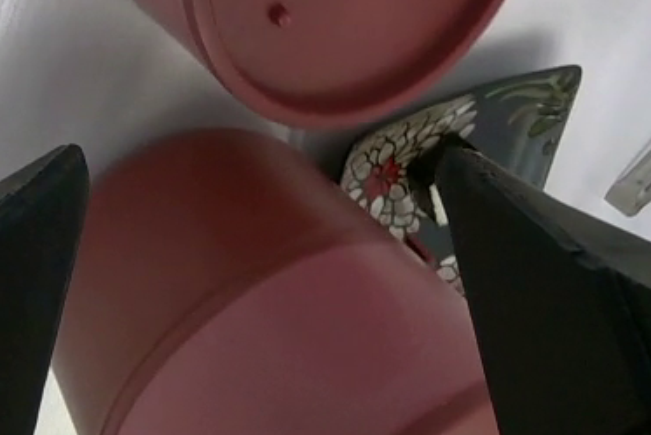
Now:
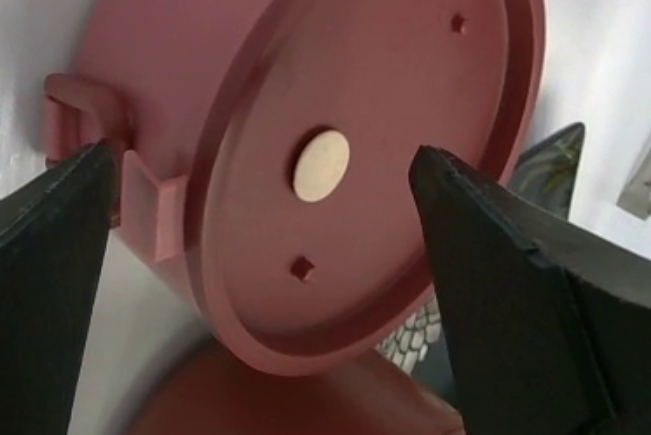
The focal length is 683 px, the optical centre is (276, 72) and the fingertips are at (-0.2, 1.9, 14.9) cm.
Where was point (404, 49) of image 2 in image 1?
out of view
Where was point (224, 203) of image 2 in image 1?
out of view
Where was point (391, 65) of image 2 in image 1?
out of view
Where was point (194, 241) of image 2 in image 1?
out of view
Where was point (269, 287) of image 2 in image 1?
[248, 16]
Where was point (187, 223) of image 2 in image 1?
out of view
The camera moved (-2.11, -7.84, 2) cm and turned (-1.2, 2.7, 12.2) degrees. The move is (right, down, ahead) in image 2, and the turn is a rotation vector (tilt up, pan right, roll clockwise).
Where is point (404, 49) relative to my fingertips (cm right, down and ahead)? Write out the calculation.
Match in image 1: out of view, so can't triangulate
Depth ~ 19.5 cm
Right of the camera = (x - centre x) * depth / focal length = (404 - 276) * 19.5 / 683 = 3.7 cm
Down from the camera = (y - centre y) * depth / focal length = (49 - 72) * 19.5 / 683 = -0.7 cm
From the fingertips = (right, down, depth) - fingertips = (3.7, -0.7, 19.5) - (-0.2, 1.9, 14.9) = (3.9, -2.6, 4.6) cm
Is that point where the fingertips would close? no
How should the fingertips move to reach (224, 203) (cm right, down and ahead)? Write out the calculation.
Match in image 1: out of view, so can't triangulate
Depth ~ 16.6 cm
Right of the camera = (x - centre x) * depth / focal length = (224 - 276) * 16.6 / 683 = -1.3 cm
Down from the camera = (y - centre y) * depth / focal length = (203 - 72) * 16.6 / 683 = 3.2 cm
From the fingertips = (right, down, depth) - fingertips = (-1.3, 3.2, 16.6) - (-0.2, 1.9, 14.9) = (-1.1, 1.3, 1.7) cm
Is that point where the fingertips would close? no
